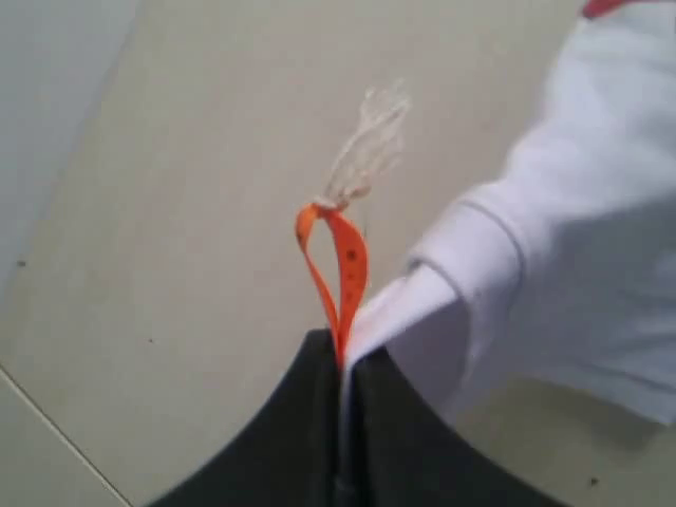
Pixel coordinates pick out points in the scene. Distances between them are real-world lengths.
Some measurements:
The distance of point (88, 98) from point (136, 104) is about 52 mm.
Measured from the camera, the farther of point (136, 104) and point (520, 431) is point (136, 104).
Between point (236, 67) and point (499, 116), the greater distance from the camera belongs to point (236, 67).
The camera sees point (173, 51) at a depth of 541 mm.
